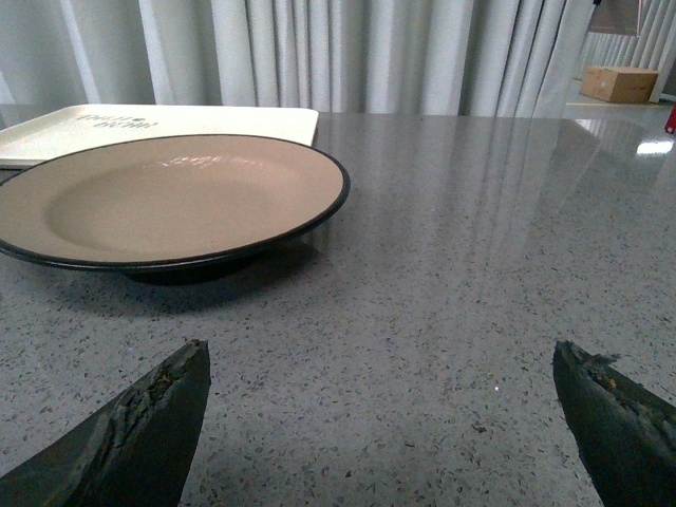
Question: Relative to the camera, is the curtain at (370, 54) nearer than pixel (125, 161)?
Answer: no

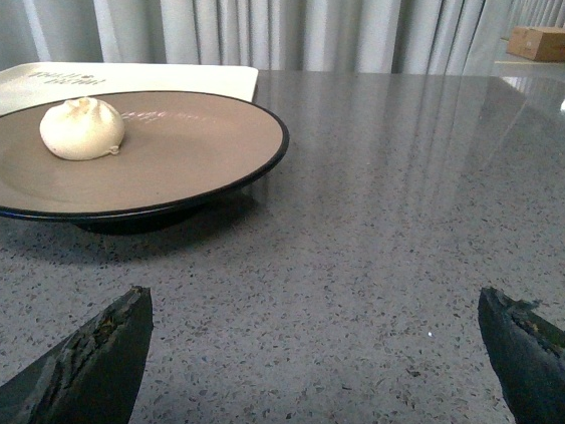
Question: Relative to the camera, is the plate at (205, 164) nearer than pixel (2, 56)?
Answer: yes

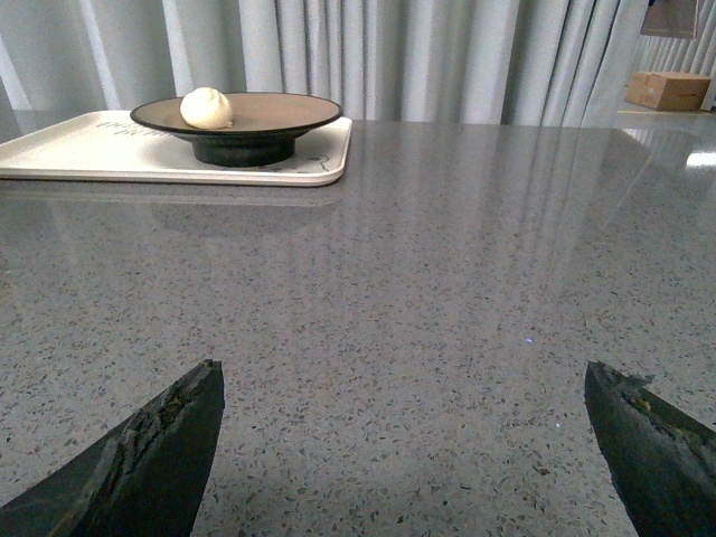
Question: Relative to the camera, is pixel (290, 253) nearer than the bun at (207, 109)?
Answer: yes

